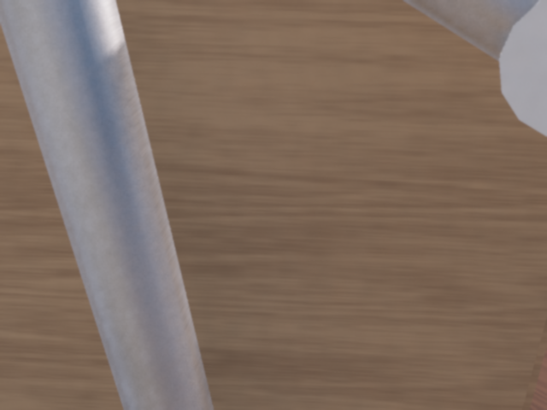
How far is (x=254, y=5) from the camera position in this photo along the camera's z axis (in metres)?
0.38

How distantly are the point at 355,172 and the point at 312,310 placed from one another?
11.3cm

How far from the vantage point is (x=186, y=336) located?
0.37 meters

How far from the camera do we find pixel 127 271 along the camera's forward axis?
0.34m

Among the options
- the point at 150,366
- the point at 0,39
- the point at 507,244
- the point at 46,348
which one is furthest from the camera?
the point at 46,348

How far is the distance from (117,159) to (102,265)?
0.06m

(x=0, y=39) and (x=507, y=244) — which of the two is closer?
(x=0, y=39)

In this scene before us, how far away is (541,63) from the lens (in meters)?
0.28

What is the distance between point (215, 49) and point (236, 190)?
0.09 metres

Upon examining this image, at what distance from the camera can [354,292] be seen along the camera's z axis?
47.5cm

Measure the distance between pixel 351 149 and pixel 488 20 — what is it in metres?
0.15

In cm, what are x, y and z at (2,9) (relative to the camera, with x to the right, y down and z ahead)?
(-11.2, -8.0, 28.6)

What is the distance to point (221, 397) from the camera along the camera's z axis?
21.01 inches

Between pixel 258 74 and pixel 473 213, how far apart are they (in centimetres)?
16.2

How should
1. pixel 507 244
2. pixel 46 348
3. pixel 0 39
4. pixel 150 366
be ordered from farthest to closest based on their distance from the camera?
pixel 46 348 > pixel 507 244 > pixel 0 39 > pixel 150 366

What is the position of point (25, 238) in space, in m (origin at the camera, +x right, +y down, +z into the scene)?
(-0.168, 0.023, 0.469)

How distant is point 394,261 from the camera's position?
46.0 cm

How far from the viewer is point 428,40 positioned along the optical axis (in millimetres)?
384

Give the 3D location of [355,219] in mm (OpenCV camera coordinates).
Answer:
(53, 10, 446)

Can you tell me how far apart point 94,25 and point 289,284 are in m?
0.24

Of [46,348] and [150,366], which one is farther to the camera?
[46,348]

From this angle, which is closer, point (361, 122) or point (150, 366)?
point (150, 366)

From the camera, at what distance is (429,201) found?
436mm
